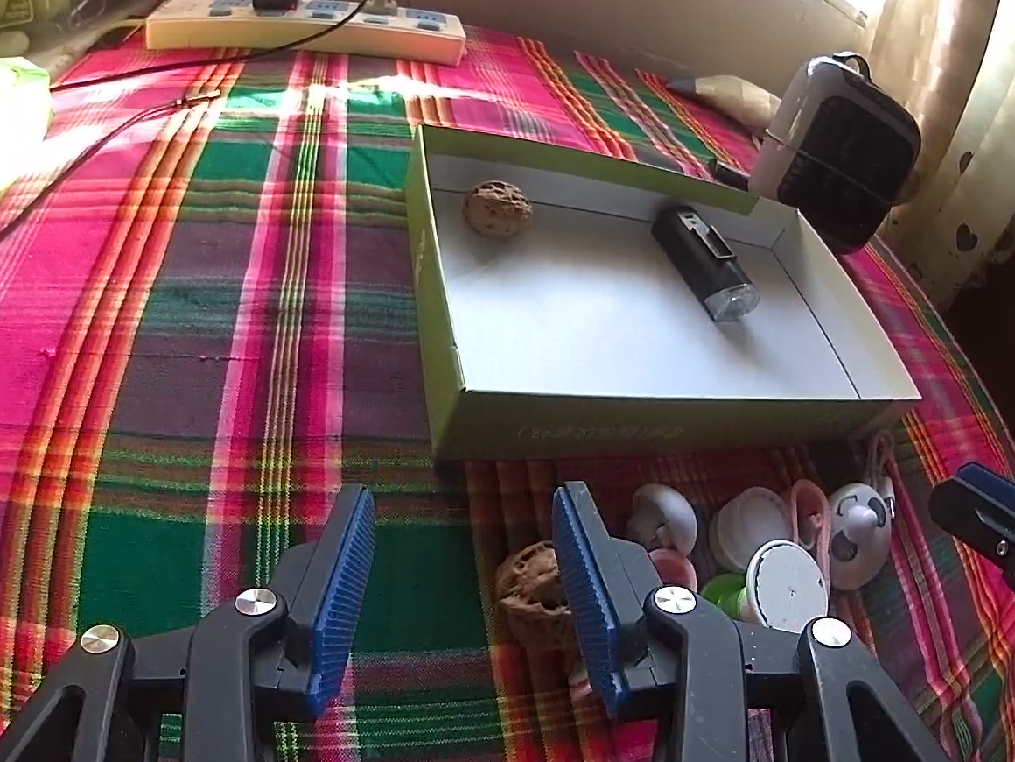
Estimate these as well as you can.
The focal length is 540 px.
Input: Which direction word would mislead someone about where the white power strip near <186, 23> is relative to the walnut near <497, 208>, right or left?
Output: right
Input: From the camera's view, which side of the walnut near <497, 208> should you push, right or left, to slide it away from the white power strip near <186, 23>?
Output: left
